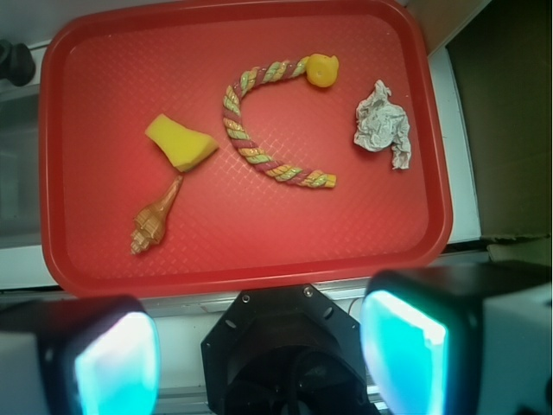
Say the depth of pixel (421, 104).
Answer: 11.6 inches
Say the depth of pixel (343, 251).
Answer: 11.5 inches
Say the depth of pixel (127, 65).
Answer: 11.8 inches
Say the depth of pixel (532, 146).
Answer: 9.2 inches
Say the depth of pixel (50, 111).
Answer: 11.3 inches
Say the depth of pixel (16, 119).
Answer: 11.7 inches
